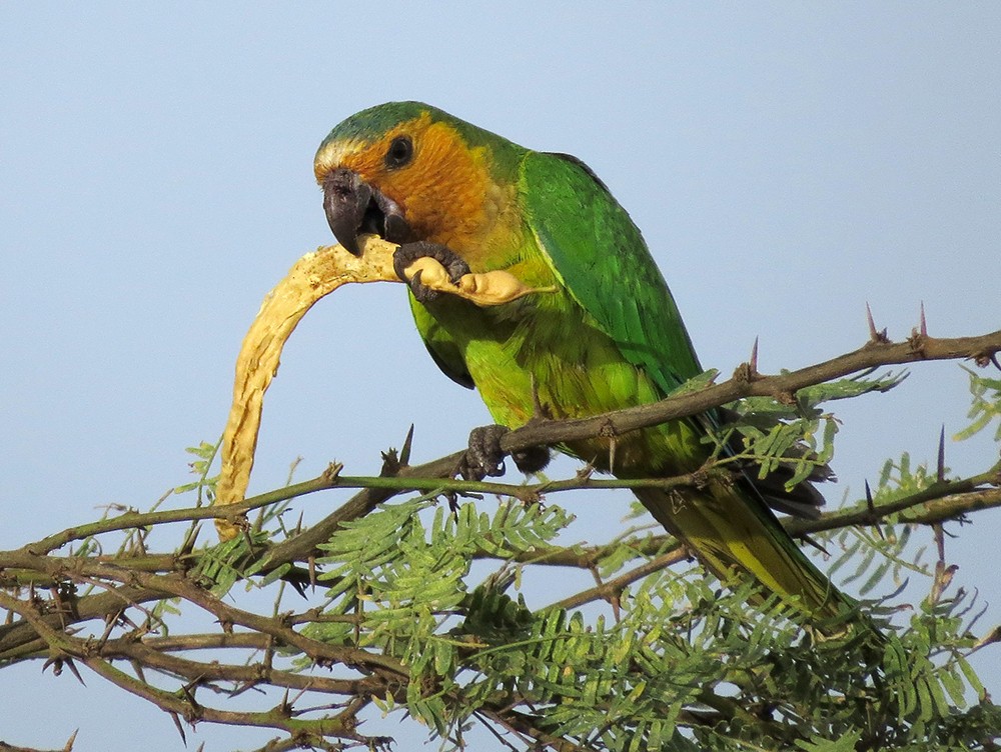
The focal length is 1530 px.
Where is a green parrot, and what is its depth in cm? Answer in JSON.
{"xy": [563, 326], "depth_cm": 52.6}
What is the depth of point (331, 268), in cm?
46.6
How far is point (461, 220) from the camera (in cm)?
53.3
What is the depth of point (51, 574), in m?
0.374
